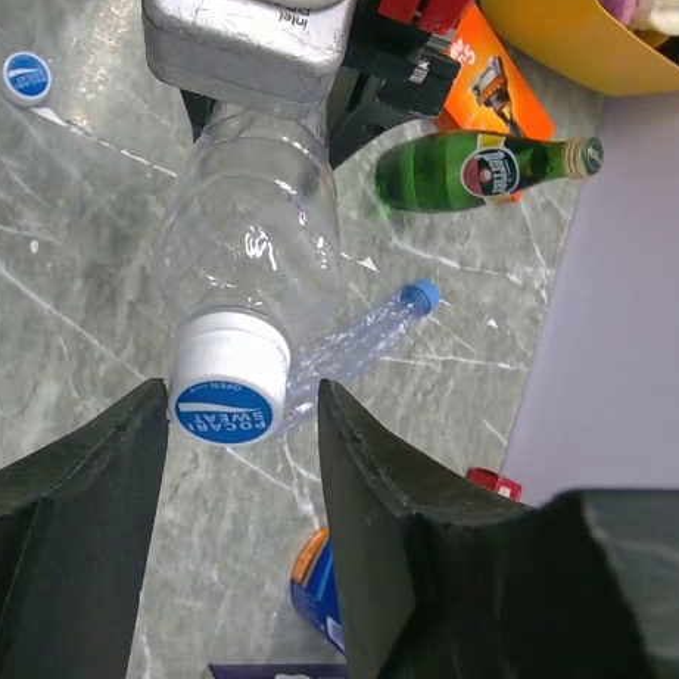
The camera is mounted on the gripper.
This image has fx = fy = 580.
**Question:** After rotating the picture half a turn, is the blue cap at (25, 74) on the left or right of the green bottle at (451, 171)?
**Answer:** Right.

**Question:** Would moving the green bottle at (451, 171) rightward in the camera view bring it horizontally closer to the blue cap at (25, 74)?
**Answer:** No.

